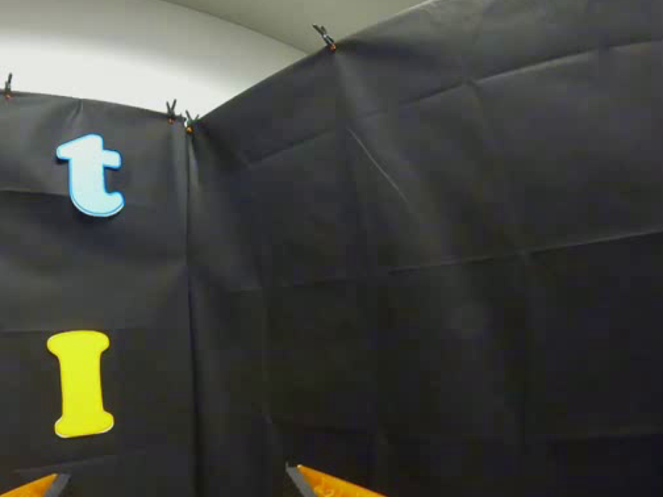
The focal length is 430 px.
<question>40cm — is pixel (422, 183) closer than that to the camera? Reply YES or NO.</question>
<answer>NO</answer>
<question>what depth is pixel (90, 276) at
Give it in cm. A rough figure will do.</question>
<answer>88cm, roughly.</answer>
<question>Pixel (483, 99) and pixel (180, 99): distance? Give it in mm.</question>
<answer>roughly 1091mm</answer>
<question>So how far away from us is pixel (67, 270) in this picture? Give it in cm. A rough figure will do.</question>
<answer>Maybe 84cm.</answer>
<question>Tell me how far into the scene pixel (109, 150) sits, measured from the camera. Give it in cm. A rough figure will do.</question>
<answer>That's 102cm.</answer>
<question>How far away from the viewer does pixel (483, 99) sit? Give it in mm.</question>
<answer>I'd say 671mm.</answer>
